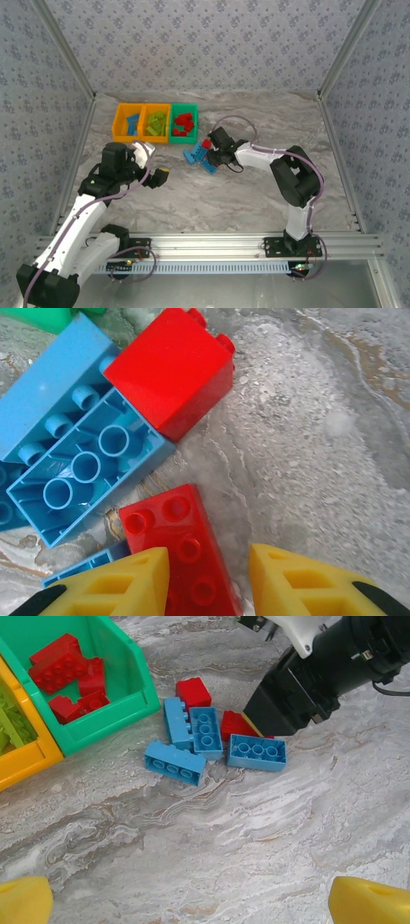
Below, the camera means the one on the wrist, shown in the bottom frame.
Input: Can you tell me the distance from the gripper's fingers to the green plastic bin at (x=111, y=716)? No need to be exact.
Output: roughly 10 in
